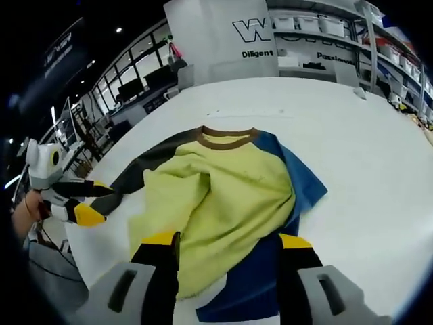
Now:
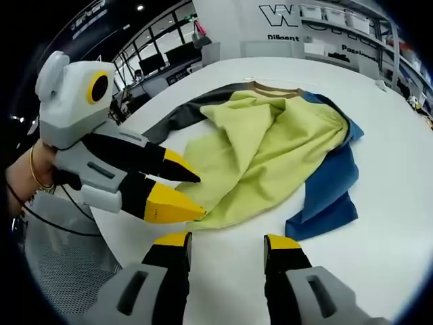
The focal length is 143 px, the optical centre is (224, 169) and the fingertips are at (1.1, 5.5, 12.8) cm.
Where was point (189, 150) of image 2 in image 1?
[131, 228]
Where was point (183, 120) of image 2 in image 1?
[135, 181]
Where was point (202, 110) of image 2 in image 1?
[144, 174]
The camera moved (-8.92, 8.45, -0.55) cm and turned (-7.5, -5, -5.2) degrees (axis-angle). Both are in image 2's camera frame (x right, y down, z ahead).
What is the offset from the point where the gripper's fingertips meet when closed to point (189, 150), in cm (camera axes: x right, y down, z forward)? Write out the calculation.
Match in image 1: (131, 228)
Lens distortion: too large to triangulate
Estimated depth ≈ 20.6 cm
Right of the camera ≈ -5.2 cm
Down from the camera ≈ -2.8 cm
From the fingertips = (right, down, depth) − fingertips = (-5.2, -2.8, 20.6) − (1.1, 5.5, 12.8) = (-6.3, -8.3, 7.8) cm
If I closed now, would that point be between the fingertips? no
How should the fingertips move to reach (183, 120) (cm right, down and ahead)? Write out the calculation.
Match in image 1: (135, 181)
Lens distortion: too large to triangulate
Estimated depth ≈ 29.4 cm
Right of the camera ≈ -9.1 cm
Down from the camera ≈ -10.9 cm
From the fingertips = (right, down, depth) − fingertips = (-9.1, -10.9, 29.4) − (1.1, 5.5, 12.8) = (-10.2, -16.4, 16.6) cm
If I closed now, would that point be between the fingertips? no
